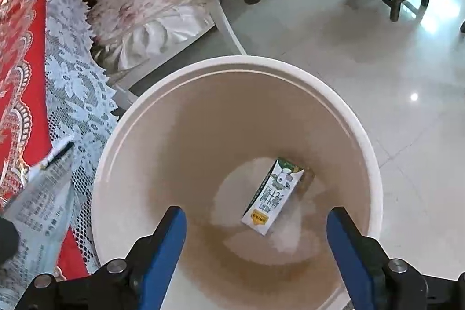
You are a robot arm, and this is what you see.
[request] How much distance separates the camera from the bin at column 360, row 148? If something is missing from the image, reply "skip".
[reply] 19.1 cm.
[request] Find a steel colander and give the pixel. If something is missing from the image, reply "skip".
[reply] skip
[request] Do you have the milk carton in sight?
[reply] Yes.
